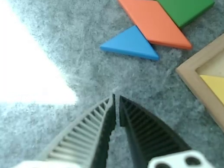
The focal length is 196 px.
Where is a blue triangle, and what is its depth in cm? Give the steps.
Pixel: (130, 44)
Edge pixels: (129, 55), (134, 25)
Span in pixels = √((134 - 129)² + (55 - 25)²) = 30 px
True span ≈ 2.2 cm
Depth = focal length · true span / span in pixels = 196 · 2.2 / 30 = 14.4 cm
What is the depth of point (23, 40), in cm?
15.1
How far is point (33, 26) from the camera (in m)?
0.154
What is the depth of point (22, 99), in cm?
14.0
